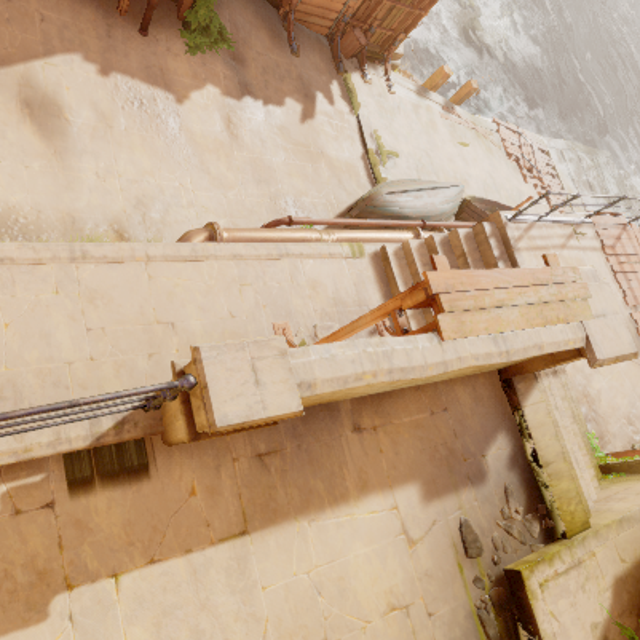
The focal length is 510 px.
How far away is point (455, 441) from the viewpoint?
5.62m

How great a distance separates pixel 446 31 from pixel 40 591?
30297 millimetres

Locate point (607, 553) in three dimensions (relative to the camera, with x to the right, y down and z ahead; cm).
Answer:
(316, 262, 604)

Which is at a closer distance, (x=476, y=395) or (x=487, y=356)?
(x=487, y=356)

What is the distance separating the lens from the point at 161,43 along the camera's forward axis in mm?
11251

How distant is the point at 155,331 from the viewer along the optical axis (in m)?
7.75

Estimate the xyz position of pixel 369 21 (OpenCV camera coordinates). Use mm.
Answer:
(1405, -9176, 16504)

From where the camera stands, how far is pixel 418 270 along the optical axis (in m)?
11.0

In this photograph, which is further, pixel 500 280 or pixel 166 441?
pixel 500 280

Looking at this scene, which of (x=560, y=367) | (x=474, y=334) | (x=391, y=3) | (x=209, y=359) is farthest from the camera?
(x=391, y=3)

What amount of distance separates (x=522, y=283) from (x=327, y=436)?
2375 millimetres

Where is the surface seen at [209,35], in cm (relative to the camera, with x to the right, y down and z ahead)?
(-268, -671, 1218)

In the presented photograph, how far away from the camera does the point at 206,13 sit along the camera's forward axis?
11.6 m

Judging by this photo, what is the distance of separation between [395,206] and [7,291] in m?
9.63

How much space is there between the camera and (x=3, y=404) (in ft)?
20.4

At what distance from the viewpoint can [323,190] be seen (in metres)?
13.6

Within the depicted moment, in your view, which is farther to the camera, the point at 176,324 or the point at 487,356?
the point at 176,324

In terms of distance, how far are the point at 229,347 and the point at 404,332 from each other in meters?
2.26

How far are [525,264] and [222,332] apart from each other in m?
6.79

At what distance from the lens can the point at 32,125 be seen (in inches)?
348

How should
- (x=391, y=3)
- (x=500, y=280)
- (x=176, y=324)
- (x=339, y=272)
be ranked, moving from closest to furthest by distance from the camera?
1. (x=500, y=280)
2. (x=176, y=324)
3. (x=339, y=272)
4. (x=391, y=3)

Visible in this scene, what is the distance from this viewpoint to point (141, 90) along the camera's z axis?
1065 cm

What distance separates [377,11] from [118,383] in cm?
1444
